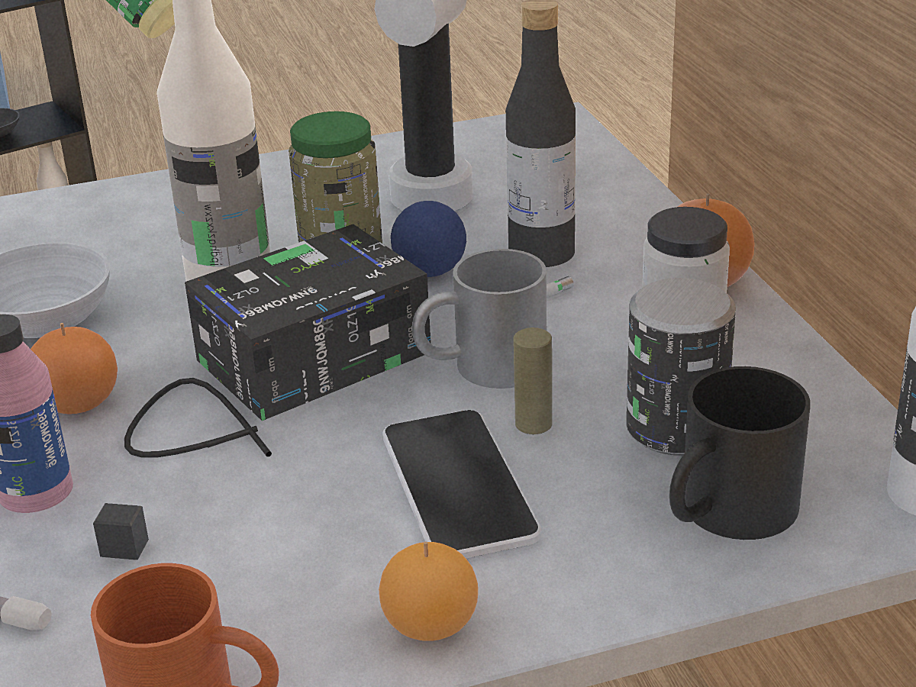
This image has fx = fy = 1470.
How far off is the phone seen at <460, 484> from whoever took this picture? 103.2 cm.
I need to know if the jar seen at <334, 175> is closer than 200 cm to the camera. Yes.
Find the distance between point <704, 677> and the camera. 193.0 cm.
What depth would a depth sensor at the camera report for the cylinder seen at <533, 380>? 106.8 cm.
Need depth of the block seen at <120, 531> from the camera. 97.5 cm.
